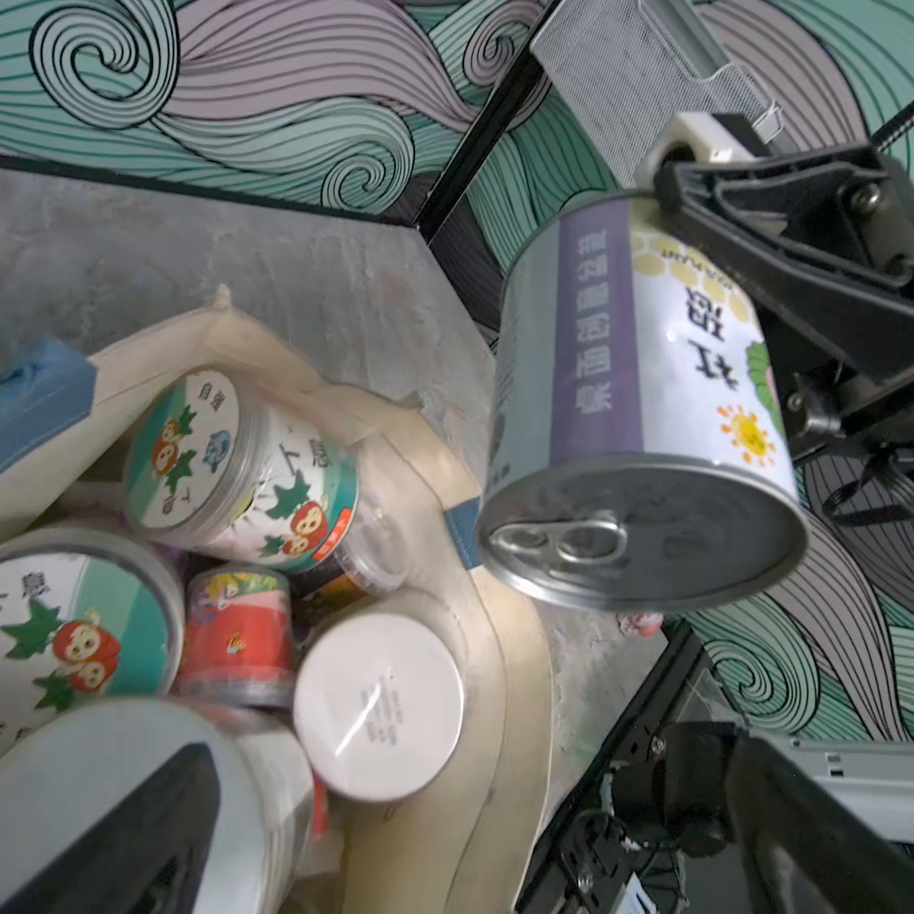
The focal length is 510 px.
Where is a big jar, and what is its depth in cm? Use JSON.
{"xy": [643, 397], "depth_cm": 10.6}
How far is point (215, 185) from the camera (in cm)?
61.3
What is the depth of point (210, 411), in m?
0.24
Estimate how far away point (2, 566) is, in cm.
18.7
